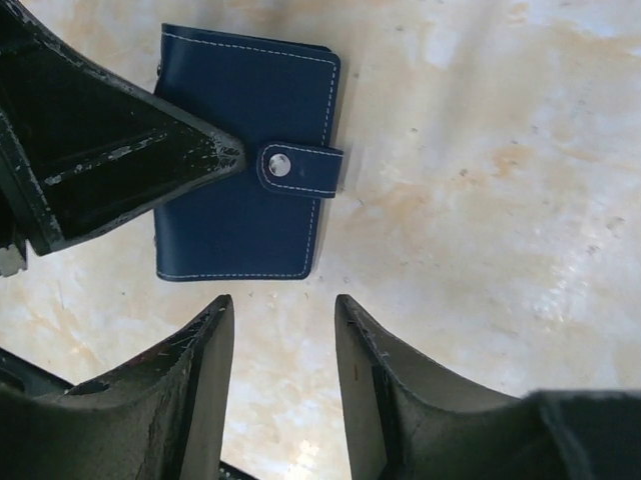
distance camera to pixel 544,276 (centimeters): 19
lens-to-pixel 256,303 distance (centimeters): 23
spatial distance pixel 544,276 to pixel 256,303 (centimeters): 14
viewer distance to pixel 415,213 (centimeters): 20
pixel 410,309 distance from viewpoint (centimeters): 21
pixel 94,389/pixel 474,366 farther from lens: pixel 474,366
